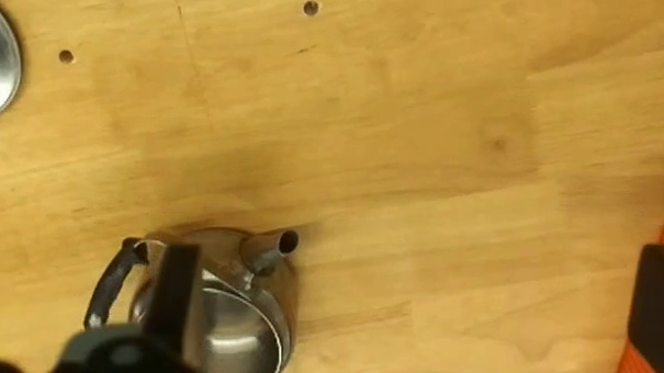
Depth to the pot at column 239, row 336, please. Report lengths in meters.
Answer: around 0.511 m
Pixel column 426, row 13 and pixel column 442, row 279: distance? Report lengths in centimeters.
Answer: around 19.1 cm
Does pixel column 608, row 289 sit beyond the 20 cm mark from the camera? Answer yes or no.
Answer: yes
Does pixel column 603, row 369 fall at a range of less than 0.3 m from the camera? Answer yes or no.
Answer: no
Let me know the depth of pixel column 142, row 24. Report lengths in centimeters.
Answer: around 49.5 cm
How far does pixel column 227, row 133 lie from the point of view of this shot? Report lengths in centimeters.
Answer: around 52.8 cm
